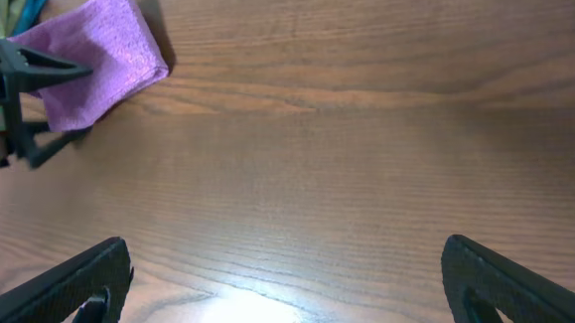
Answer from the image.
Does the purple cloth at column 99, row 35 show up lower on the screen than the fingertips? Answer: No.
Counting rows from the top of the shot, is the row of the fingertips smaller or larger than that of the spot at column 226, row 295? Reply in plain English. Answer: The row number is smaller for the fingertips.
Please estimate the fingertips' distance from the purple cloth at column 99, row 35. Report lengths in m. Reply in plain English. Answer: Approximately 0.383 metres.
